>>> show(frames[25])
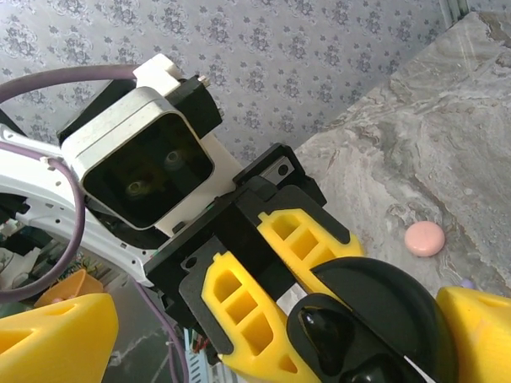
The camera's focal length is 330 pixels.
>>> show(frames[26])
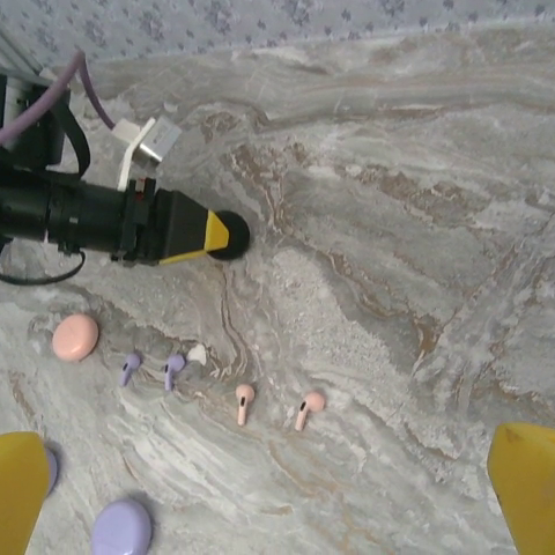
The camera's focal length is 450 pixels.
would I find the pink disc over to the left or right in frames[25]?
right
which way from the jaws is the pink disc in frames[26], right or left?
left
